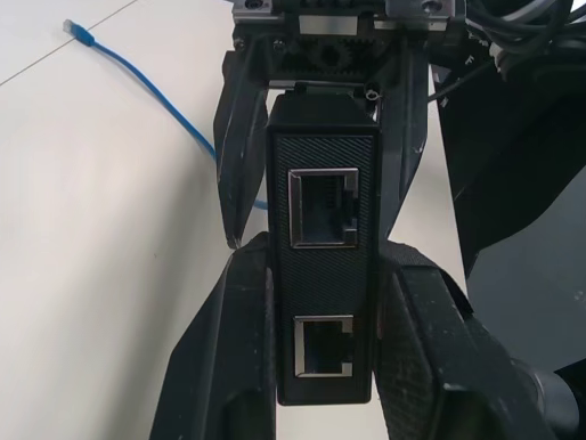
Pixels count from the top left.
Operator: If you measured straight from the spot at pixel (196,190) to the spot at pixel (151,299) with a ruler, what would you get?
Robot: ~0.094 meters
Operator: Can you tell how far the spot at pixel (486,13) is from the camera?
Robot: ~0.251 meters
Operator: Which object, the spot at pixel (151,299) or the spot at pixel (196,190), has more distance to the camera?
Robot: The spot at pixel (196,190)
Operator: Which is further into the scene, the spot at pixel (364,314) or the spot at pixel (33,40)?
Robot: The spot at pixel (33,40)
